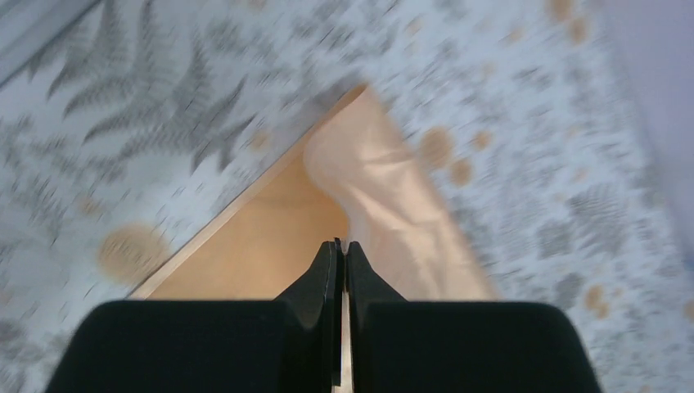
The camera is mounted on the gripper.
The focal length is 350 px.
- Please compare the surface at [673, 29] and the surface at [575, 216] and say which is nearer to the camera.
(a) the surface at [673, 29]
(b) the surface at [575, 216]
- (a)
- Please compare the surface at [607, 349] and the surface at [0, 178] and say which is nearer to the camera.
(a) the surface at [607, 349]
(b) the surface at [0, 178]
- (b)
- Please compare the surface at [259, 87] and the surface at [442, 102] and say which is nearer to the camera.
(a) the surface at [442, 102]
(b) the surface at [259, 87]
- (b)
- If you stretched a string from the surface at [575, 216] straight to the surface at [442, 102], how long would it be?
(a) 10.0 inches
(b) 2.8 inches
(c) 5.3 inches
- (a)
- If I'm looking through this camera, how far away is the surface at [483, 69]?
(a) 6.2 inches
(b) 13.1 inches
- (b)
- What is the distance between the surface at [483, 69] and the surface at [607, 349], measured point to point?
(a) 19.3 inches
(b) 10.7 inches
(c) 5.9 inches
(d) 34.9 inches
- (a)
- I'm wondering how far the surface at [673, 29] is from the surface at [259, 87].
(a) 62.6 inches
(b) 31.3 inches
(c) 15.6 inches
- (c)
